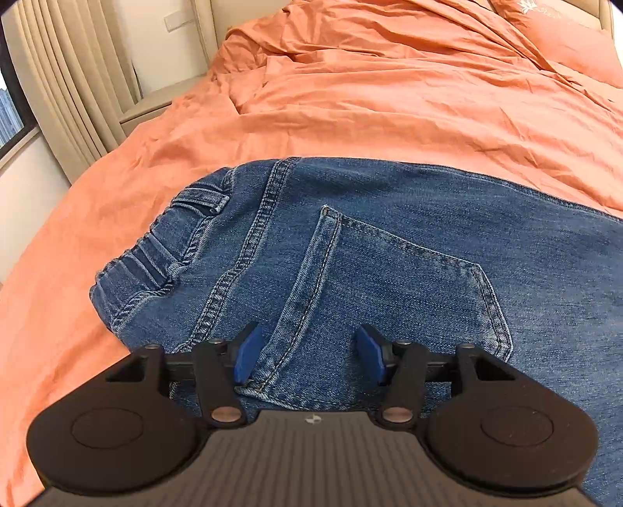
Operator: What distance is the surface at (448, 222) from the camera at?
Robot: 18.6 cm
Operator: From where the camera stands, is the surface at (260, 448) or the surface at (183, 375) closer?
Robot: the surface at (260, 448)
Operator: Measured from the camera, is the surface at (417, 309) farther than the surface at (178, 271)? Yes or no?
Robot: no
Operator: Depth to the surface at (406, 72), please.
Robot: 40.6 cm
Operator: Please tell me the depth of the surface at (503, 47) as seen from the camera.
Robot: 49.5 cm
Operator: How far off is the surface at (503, 47) from the surface at (178, 271)?
Robot: 90.2 cm
